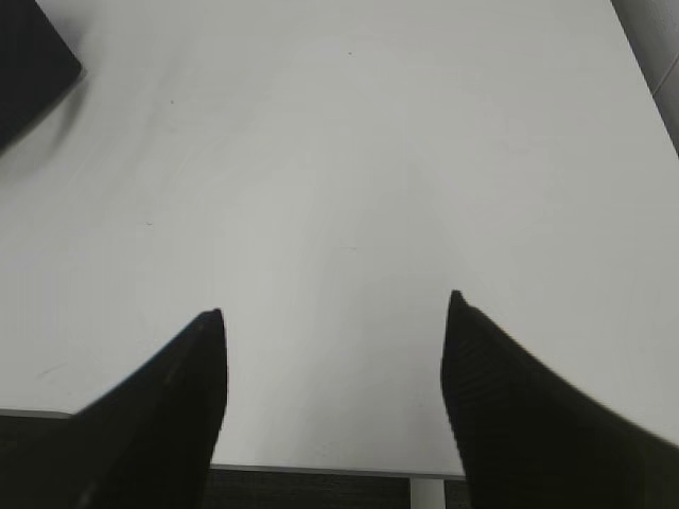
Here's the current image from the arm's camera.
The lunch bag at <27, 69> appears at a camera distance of 0.431m.
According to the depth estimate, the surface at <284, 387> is 0.334m from the camera.
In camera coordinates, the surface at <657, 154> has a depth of 0.456m.
